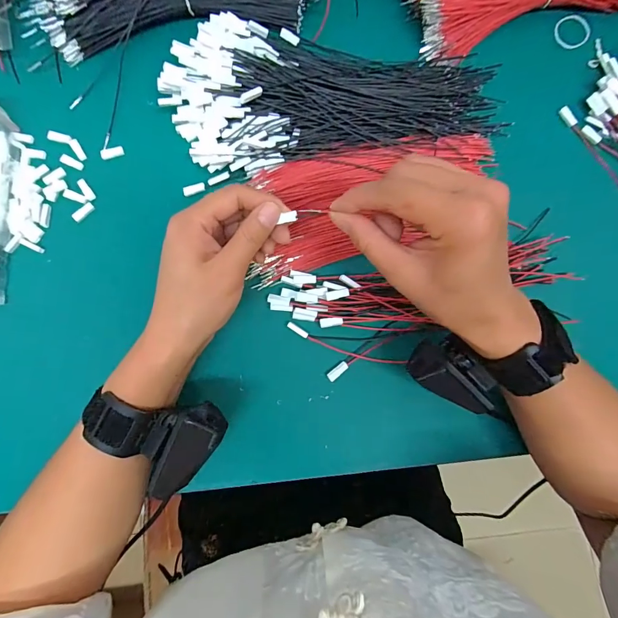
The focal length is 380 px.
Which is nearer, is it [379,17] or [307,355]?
[307,355]

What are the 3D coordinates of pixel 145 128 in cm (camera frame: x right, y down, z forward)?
(-15.1, -16.5, 33.1)

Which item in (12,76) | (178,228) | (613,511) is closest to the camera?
(178,228)

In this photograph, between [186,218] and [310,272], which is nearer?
[186,218]

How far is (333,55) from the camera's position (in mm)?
360

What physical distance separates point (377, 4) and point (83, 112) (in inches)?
11.67

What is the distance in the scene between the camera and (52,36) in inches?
12.41

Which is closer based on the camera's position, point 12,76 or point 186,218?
point 186,218

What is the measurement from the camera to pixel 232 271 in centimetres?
24.3

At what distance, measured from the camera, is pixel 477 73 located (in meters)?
0.364

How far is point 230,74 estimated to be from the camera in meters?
0.307

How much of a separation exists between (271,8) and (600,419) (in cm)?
42.8

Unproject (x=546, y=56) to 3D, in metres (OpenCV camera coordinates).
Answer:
(0.245, -0.265, 0.408)

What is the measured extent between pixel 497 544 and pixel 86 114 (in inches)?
55.76

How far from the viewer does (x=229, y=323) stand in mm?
318

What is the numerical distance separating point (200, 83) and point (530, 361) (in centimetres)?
32.3

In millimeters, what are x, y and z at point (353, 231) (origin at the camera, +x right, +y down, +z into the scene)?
(26, -48, 232)

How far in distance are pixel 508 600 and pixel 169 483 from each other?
0.216 metres

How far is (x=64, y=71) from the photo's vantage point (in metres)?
0.334

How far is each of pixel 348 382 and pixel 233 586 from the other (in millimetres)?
172

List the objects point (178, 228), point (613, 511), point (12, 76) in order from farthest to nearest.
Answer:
point (12, 76)
point (613, 511)
point (178, 228)

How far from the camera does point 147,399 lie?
9.44 inches

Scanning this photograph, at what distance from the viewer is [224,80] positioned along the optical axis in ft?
1.009
